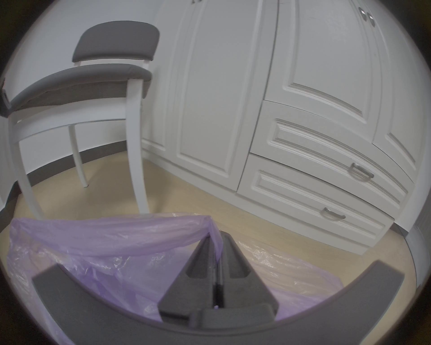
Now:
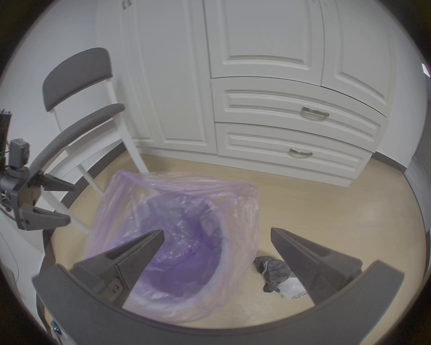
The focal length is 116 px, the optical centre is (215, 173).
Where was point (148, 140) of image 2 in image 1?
[159, 147]
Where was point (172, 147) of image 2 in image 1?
[184, 166]
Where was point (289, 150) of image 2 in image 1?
[322, 209]
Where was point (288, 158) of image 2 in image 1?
[318, 217]
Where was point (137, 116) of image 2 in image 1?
[158, 116]
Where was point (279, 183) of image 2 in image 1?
[300, 245]
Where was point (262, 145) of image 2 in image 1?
[295, 196]
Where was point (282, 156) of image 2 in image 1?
[313, 214]
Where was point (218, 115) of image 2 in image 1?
[256, 146]
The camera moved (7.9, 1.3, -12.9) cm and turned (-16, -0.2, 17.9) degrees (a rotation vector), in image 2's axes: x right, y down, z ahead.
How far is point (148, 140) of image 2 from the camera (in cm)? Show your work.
Match in image 1: (159, 147)
Lens distortion: too large to triangulate
Depth by eye ≈ 73.2 cm
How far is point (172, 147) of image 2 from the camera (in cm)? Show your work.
Match in image 1: (184, 166)
Lens distortion: small
Corrected for the turn = (184, 166) rotated by (16, 0.2, -17.9) degrees = (177, 143)
Disparity in x = 177 − 172 = 5 px, too small to triangulate
Depth by eye ≈ 69.6 cm
